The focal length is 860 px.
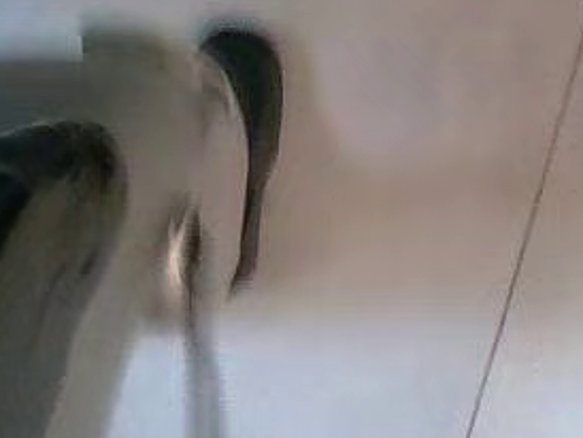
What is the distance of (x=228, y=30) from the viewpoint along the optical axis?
1.978ft

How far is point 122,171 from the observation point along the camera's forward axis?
0.365ft

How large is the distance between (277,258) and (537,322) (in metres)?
0.201

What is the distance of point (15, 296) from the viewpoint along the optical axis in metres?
0.077

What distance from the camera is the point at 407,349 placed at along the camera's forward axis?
26.38 inches

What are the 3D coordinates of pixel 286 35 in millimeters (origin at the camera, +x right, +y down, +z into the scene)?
(-4, -133, 612)

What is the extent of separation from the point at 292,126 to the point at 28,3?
0.681 feet

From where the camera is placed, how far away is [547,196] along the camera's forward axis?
0.634 meters

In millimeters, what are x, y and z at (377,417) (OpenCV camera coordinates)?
(67, 149, 684)

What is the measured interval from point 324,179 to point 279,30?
0.114 m

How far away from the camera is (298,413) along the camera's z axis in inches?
26.90

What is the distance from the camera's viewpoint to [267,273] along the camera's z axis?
655 mm

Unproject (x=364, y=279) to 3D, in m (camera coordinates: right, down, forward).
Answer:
(0.055, 0.043, 0.655)

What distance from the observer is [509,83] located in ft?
2.021

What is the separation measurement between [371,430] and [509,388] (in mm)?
110

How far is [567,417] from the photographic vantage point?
2.218 feet
